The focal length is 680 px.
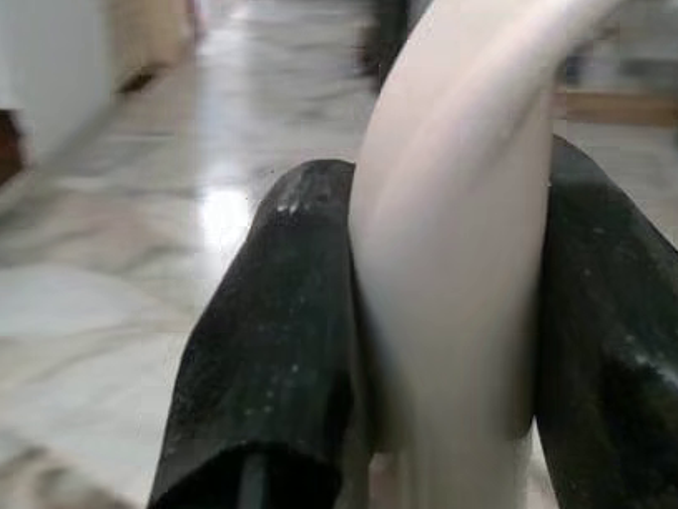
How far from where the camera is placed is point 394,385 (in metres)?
0.073

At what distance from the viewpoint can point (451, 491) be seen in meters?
0.080

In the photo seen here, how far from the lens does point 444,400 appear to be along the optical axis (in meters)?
0.072

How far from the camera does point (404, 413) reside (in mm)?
74

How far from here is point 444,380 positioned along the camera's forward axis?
0.233 feet

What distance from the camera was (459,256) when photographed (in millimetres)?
62

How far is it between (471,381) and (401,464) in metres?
0.014

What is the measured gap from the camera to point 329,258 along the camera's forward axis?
0.228ft

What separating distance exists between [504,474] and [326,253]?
35 millimetres

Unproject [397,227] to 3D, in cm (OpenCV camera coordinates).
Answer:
(0.6, -0.3, 6.3)

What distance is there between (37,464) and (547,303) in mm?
1154

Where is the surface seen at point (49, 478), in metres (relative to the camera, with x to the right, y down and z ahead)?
(-0.431, 0.330, 1.049)

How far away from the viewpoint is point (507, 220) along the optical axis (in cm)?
6.2

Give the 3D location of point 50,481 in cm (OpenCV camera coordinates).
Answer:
(-42.6, 33.3, 104.3)

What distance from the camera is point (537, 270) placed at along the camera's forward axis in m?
0.066
